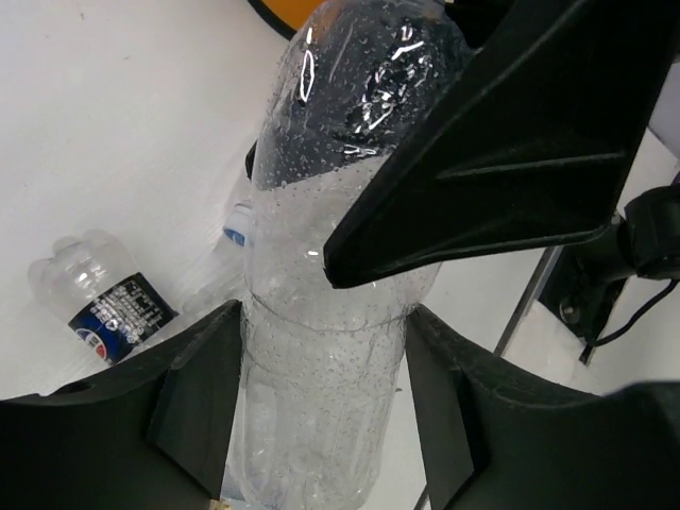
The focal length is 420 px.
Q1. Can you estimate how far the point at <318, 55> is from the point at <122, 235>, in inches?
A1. 10.6 in

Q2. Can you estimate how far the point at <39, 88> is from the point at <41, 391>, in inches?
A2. 9.4 in

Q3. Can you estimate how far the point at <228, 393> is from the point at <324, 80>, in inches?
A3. 3.7 in

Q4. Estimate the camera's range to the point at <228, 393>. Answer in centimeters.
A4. 12.2 cm

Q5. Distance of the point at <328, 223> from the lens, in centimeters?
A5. 12.4 cm

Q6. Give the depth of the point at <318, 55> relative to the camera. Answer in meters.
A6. 0.119 m

